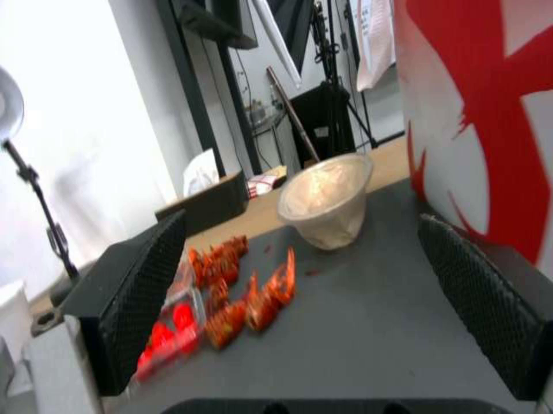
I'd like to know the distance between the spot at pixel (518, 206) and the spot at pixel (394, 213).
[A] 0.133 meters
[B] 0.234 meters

[B] 0.234 meters

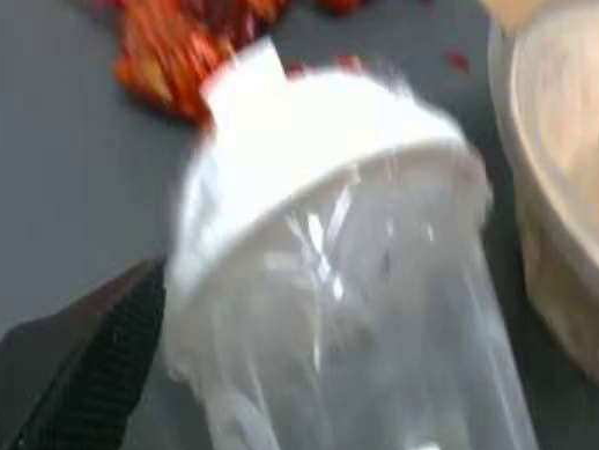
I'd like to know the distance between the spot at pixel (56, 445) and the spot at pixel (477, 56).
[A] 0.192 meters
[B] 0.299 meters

[B] 0.299 meters

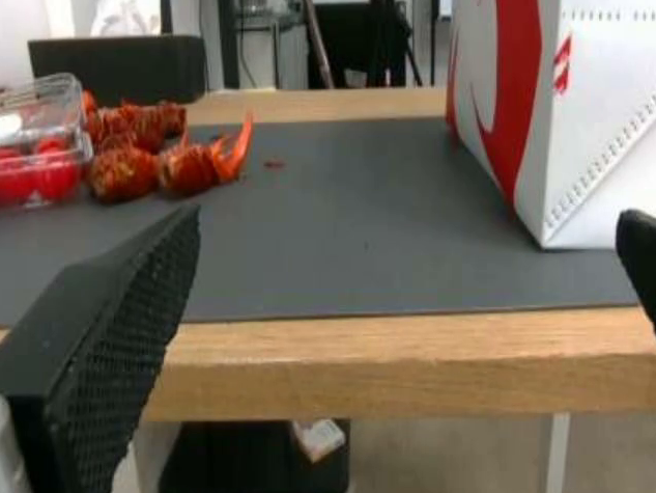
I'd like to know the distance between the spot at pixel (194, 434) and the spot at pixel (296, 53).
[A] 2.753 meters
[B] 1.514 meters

[B] 1.514 meters

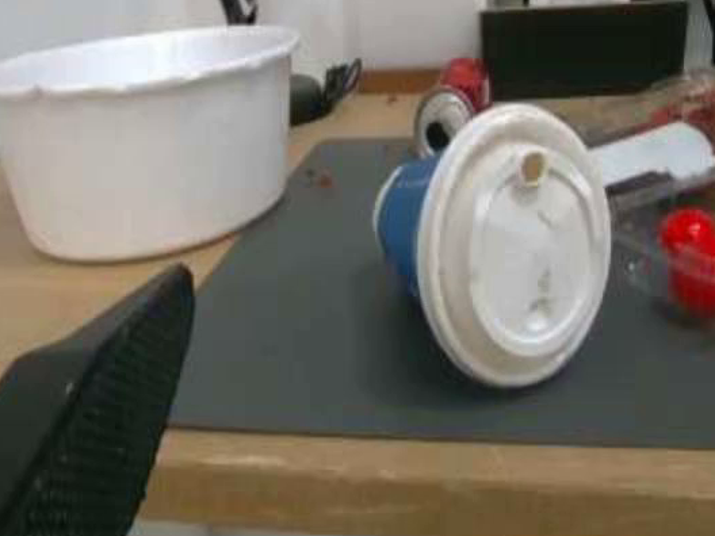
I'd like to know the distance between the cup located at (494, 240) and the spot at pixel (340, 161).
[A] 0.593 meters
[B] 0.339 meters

[B] 0.339 meters

